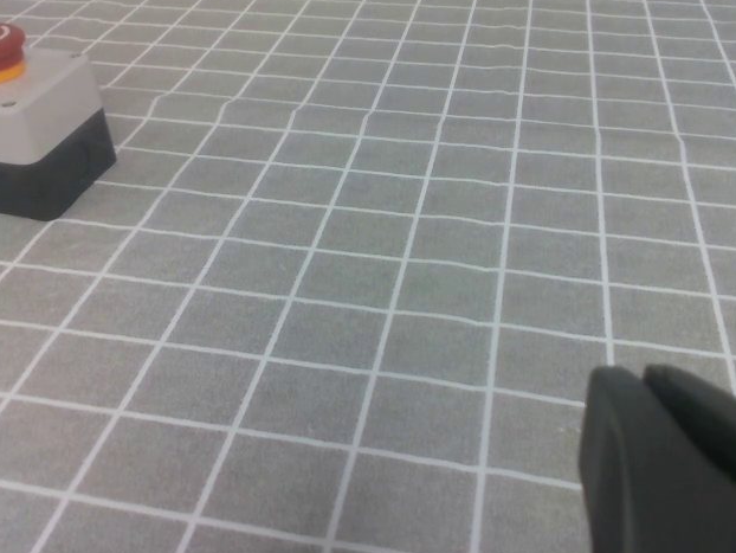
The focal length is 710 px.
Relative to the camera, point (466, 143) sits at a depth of 434 mm.
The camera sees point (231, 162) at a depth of 426 mm.
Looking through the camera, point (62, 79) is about 374 mm away.
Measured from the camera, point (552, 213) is 375 mm away.
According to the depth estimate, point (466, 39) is 550 mm from the camera.
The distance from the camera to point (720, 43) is 529 mm.
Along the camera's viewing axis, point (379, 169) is 414 mm out.
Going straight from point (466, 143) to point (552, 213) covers 84 mm.
